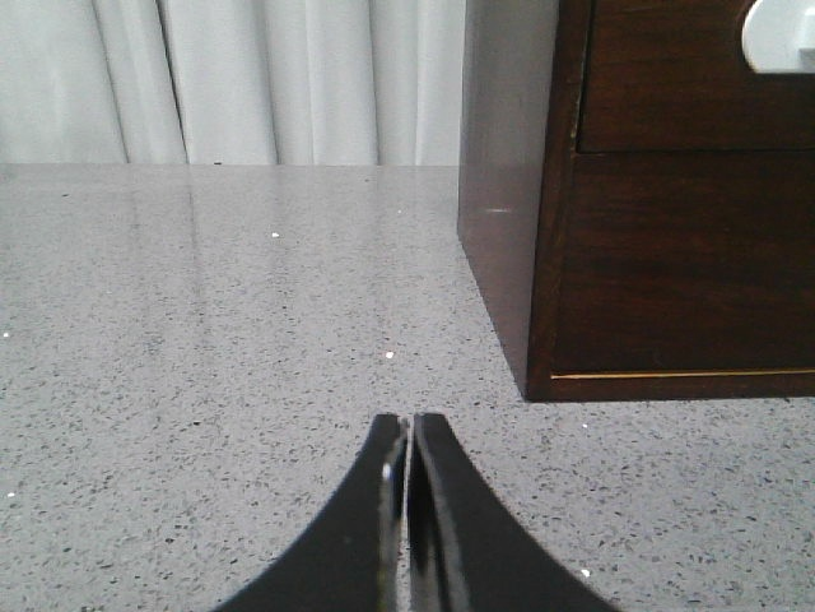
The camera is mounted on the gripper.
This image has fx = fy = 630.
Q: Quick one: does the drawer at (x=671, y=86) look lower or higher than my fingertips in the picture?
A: higher
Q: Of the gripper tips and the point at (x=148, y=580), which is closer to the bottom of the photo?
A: the point at (x=148, y=580)
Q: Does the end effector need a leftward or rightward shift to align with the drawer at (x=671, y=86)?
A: right
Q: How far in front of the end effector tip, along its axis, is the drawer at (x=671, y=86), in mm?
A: 155
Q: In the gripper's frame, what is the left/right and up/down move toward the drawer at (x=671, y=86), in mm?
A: right: 104, up: 57
